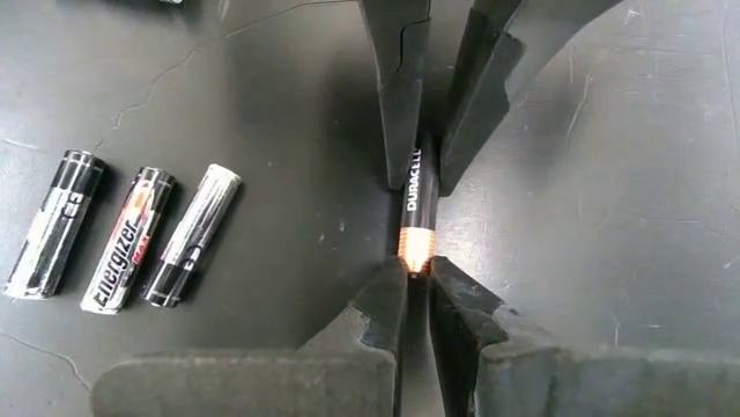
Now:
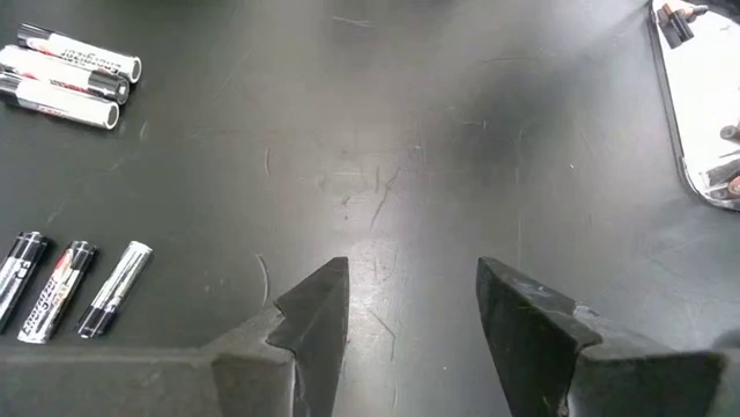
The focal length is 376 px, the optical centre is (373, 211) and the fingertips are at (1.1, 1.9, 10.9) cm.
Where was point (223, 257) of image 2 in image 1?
[341, 190]
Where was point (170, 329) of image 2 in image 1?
[272, 296]
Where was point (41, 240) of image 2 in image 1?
[93, 163]
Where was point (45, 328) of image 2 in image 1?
[119, 293]
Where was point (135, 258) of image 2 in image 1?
[217, 190]
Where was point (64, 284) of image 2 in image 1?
[143, 232]
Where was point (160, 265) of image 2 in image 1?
[254, 201]
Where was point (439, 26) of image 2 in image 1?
out of view
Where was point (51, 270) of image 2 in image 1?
[119, 210]
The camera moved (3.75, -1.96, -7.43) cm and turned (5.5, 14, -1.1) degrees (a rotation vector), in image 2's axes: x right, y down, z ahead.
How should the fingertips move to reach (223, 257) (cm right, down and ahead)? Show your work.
In image 1: (341, 190)
Lens distortion: small
With the camera's turn undone = (341, 190) rotated by (-5.5, -14, 1.1) degrees = (245, 225)
Parallax in y = 225 - 257 = -32 px
Pixels from centre = 225 - 211 = 14 px
Depth = (focal length · move down - pixels from centre · move ahead) / parallax = (376 · (-1.96) - 14 · (-7.43)) / (-32) = (-736.96 - (-104.02)) / (-32) = -632.94 / (-32) = 19.8 cm
Right of the camera = (x - centre x) · depth / focal length = (223 - 373) · 19.8 / 376 = -7.9 cm
Down from the camera = (y - centre y) · depth / focal length = (257 - 211) · 19.8 / 376 = 2.4 cm
From the fingertips = (right, down, depth) - fingertips = (-7.9, 2.4, 19.8) - (1.1, 1.9, 10.9) = (-9.0, 0.5, 8.9) cm
Would closing now pinch that exact spot? no
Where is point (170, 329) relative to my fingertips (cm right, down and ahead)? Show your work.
In image 1: (272, 296)
Lens distortion: small
With the camera's turn undone = (272, 296) rotated by (-5.5, -14, 1.1) degrees = (157, 343)
Parallax in y = 343 - 329 = 14 px
Pixels from centre = 343 - 211 = 132 px
Depth = (focal length · move down - pixels from centre · move ahead) / parallax = (376 · (-1.96) - 132 · (-7.43)) / 14 = (-736.96 - (-980.76)) / 14 = 243.8 / 14 = 17.4 cm
Right of the camera = (x - centre x) · depth / focal length = (170 - 373) · 17.4 / 376 = -9.4 cm
Down from the camera = (y - centre y) · depth / focal length = (329 - 211) · 17.4 / 376 = 5.5 cm
From the fingertips = (right, down, depth) - fingertips = (-9.4, 5.5, 17.4) - (1.1, 1.9, 10.9) = (-10.5, 3.6, 6.5) cm
Would closing now pinch that exact spot? no
